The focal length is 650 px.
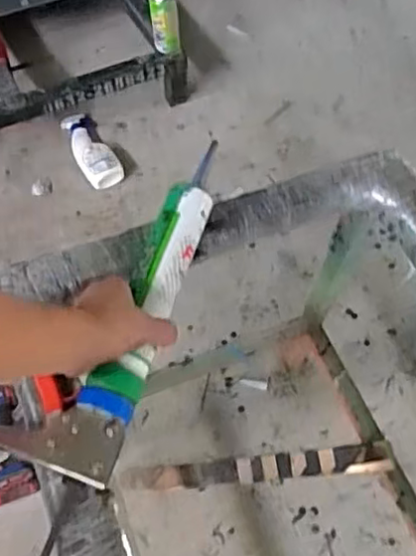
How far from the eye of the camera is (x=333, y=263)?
1122mm

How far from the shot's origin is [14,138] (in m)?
1.772

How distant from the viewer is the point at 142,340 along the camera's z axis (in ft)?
1.901

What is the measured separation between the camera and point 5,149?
1.777 m

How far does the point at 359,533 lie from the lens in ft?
4.385

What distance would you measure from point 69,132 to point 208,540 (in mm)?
1110

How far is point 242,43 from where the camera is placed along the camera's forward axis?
1.946 meters

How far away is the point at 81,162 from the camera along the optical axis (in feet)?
5.510

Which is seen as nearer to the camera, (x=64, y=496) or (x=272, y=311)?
(x=64, y=496)

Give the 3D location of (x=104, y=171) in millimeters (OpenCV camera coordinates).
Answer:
(-270, -279, 1665)

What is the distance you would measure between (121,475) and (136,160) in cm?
78.6

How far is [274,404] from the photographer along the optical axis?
1446 mm

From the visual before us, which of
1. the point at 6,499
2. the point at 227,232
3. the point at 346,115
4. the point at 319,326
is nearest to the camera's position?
the point at 227,232

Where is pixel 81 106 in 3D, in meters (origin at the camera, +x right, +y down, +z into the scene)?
(-0.345, -0.467, 1.726)

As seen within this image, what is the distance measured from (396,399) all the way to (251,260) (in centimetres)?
45.7

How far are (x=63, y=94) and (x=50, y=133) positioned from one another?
19.7 cm

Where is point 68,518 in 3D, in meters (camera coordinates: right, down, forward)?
(-0.124, 0.210, 0.584)

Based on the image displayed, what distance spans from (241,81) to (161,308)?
138.0cm

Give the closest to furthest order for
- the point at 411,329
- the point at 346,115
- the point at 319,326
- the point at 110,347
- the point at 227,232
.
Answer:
the point at 110,347, the point at 227,232, the point at 319,326, the point at 411,329, the point at 346,115

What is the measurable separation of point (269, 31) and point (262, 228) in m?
1.409

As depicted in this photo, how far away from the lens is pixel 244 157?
1.814m

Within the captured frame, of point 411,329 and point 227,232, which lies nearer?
point 227,232

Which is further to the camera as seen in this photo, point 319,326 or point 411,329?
point 411,329
